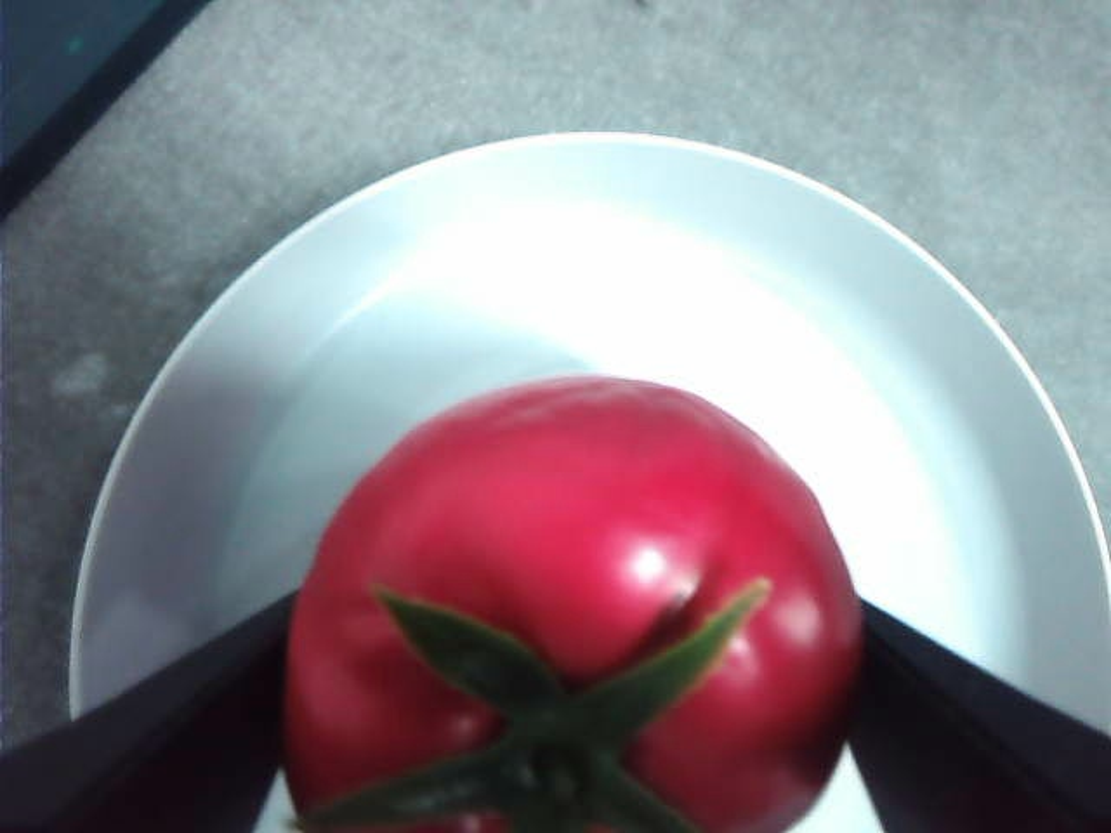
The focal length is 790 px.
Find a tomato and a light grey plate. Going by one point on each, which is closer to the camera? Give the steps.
Tomato: pixel (584, 516), depth ≈ 8.2 cm
Light grey plate: pixel (696, 268), depth ≈ 17.0 cm
Depths: 8.2 < 17.0
Closer: tomato
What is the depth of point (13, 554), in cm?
15.1
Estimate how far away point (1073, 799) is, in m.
0.07
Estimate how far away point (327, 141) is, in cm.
17.2
